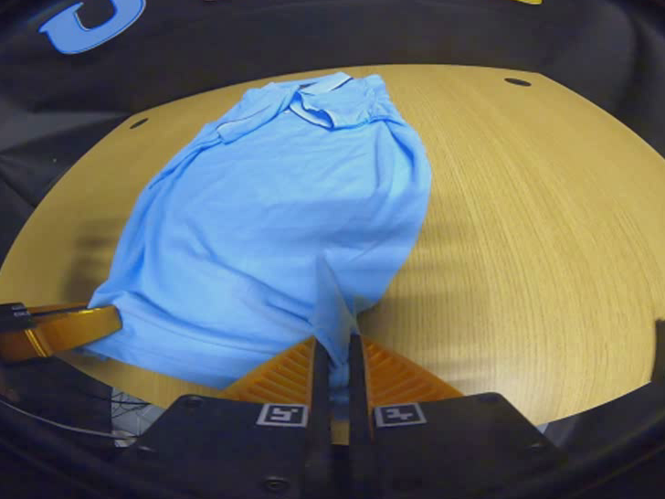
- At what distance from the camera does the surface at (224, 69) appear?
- About 560 mm from the camera.
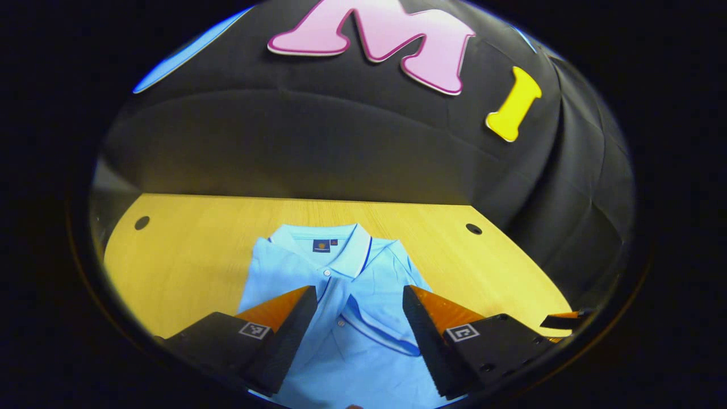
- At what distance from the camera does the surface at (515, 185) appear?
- About 476 mm from the camera.
